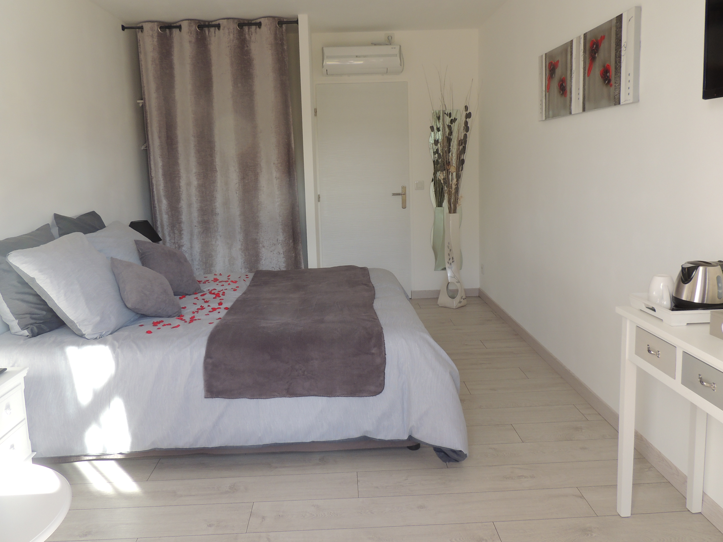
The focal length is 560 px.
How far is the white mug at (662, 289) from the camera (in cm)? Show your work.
Endpoints: (664, 274), (664, 308)
Real size ~ 11.6 cm
Size in pixels = 308 - 274 = 34 px
Distance from the camera = focal length * real size / size in pixels = 560 * 11.6 / 34 = 191.1 cm
